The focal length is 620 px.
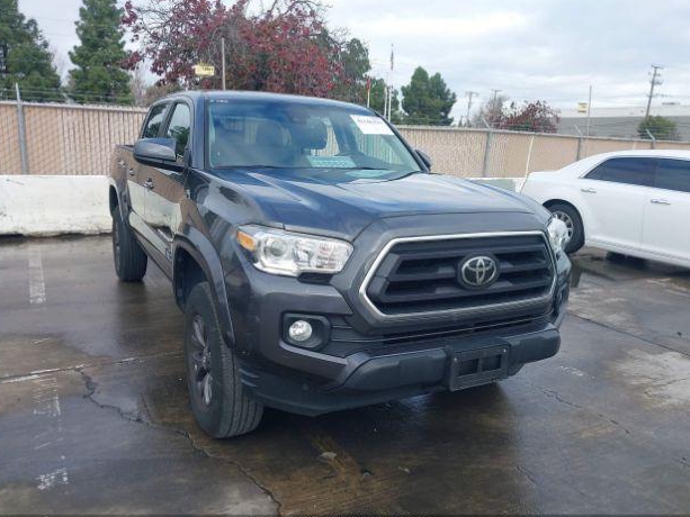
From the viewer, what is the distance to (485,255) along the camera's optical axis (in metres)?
2.96

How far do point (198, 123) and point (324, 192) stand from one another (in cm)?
134

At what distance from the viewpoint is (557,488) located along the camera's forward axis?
309cm

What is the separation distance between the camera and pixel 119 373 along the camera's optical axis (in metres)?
4.32

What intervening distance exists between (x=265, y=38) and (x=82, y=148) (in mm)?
4416

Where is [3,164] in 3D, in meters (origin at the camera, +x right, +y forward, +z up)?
(-6.16, 11.21, 1.70)

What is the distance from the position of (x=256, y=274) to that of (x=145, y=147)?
1576mm

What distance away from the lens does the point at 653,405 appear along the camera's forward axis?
413cm

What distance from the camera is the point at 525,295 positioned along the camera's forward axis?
3.18 metres

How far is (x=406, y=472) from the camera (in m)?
3.20

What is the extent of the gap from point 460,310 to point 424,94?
5129cm

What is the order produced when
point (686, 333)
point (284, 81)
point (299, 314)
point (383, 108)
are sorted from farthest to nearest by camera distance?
point (383, 108) → point (284, 81) → point (686, 333) → point (299, 314)

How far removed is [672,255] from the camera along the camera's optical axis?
7653mm

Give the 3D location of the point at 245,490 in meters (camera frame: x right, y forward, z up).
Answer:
(-0.48, 2.98, -1.12)

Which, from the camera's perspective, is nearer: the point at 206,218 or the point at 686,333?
the point at 206,218

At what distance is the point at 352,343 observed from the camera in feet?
9.03

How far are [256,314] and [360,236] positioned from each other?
58 cm

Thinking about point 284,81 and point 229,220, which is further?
point 284,81

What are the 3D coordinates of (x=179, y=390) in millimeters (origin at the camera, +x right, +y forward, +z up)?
(-1089, 4081, -871)

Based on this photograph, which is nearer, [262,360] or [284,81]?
[262,360]

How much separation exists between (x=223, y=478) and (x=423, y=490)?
99 centimetres

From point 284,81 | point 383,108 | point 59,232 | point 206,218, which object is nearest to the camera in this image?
point 206,218

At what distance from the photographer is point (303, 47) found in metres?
13.7
